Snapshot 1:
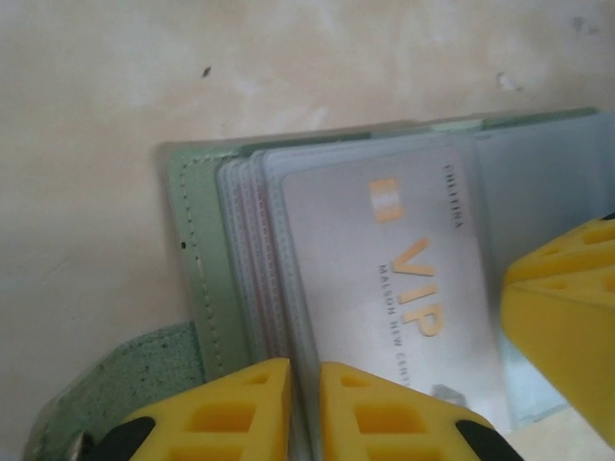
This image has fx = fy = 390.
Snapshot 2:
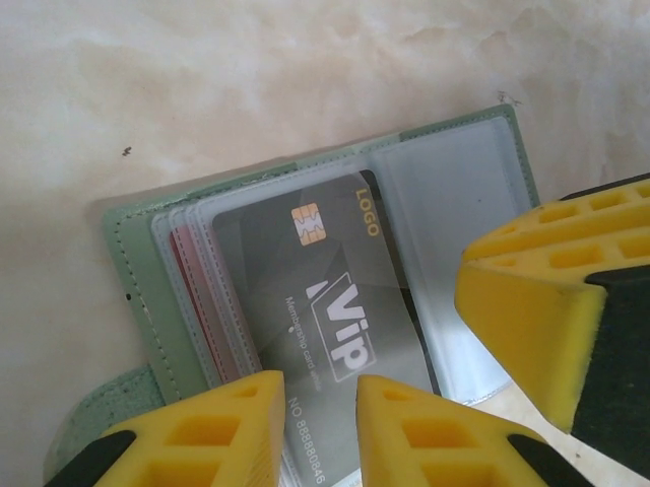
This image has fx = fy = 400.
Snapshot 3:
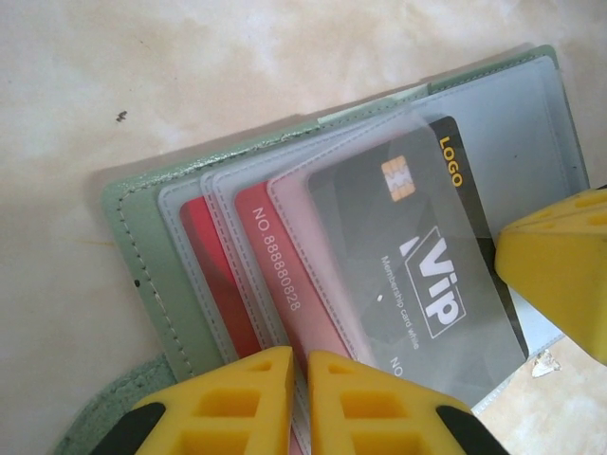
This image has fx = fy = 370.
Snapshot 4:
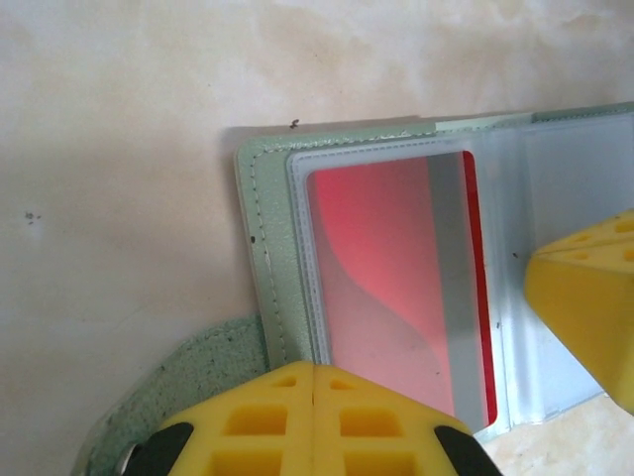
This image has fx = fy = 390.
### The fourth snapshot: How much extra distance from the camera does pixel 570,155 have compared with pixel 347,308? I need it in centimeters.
3.1 centimeters

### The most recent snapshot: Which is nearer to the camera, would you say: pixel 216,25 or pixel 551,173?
Pixel 216,25

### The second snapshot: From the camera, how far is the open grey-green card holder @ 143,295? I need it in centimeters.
10.3 centimeters

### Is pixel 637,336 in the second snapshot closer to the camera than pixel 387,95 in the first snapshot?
Yep

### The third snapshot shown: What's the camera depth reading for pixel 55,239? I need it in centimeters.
8.1 centimeters

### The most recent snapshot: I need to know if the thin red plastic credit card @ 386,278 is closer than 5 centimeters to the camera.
Nope

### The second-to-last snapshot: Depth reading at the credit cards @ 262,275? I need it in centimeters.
9.1 centimeters

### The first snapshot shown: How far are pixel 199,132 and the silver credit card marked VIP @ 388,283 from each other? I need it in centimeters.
6.4 centimeters

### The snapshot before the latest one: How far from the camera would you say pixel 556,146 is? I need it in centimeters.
13.7 centimeters

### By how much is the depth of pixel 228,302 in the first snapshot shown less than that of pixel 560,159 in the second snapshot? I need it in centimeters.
9.1 centimeters

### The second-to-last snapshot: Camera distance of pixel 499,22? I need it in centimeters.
13.5 centimeters

